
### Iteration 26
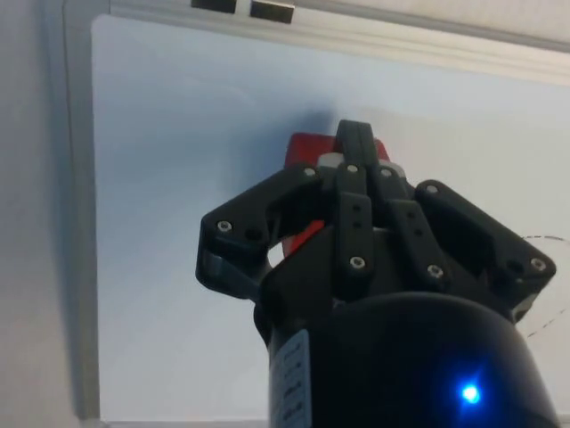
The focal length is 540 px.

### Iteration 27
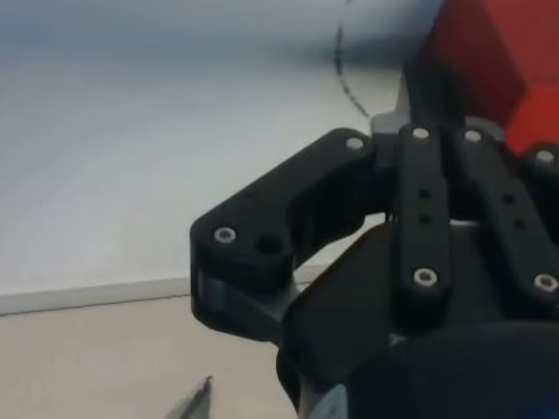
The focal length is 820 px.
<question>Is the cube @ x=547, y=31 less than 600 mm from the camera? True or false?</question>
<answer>true</answer>
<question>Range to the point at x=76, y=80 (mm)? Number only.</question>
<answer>254</answer>
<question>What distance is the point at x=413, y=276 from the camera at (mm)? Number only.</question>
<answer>135</answer>
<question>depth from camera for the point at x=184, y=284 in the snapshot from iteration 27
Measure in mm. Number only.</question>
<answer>396</answer>
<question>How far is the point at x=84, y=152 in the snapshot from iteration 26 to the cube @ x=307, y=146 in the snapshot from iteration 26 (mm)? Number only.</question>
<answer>114</answer>
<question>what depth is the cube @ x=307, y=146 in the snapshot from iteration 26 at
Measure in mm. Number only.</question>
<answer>270</answer>
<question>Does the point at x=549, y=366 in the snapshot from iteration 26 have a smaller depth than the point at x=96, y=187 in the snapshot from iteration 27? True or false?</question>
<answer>false</answer>
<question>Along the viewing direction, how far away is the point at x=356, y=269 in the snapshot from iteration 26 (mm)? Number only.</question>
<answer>134</answer>
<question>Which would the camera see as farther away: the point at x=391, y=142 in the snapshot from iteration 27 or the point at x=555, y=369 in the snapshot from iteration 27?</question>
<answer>point at x=391, y=142 in the snapshot from iteration 27</answer>
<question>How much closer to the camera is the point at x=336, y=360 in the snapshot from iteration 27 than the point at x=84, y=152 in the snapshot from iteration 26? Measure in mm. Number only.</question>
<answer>150</answer>
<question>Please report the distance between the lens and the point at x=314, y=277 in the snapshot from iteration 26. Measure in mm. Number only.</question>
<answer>141</answer>
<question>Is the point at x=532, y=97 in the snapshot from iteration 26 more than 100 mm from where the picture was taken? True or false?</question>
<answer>true</answer>
